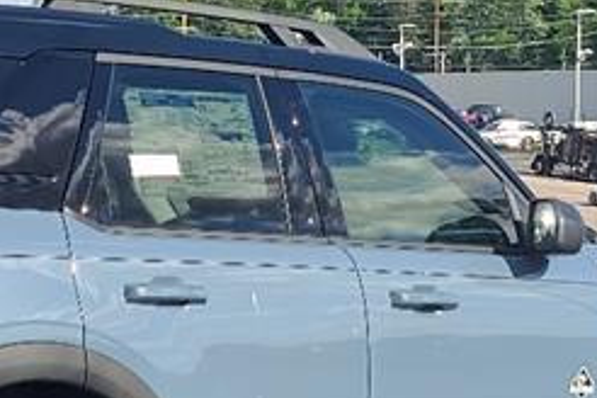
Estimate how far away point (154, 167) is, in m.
5.709
